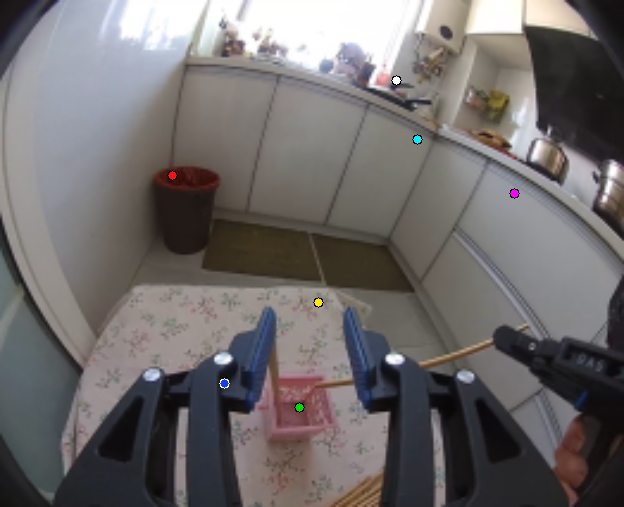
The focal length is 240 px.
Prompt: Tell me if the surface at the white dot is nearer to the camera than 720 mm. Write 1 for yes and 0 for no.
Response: 0

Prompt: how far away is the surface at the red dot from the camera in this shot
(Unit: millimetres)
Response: 833

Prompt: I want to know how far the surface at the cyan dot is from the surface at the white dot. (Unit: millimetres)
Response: 674

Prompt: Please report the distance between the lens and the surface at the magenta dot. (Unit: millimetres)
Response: 597

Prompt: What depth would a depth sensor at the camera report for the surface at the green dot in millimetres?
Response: 322

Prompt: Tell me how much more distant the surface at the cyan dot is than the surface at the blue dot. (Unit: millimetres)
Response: 945

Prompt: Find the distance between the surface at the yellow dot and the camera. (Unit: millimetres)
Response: 518

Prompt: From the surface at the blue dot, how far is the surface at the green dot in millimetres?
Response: 318

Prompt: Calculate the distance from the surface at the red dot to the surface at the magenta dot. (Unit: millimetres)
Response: 1312

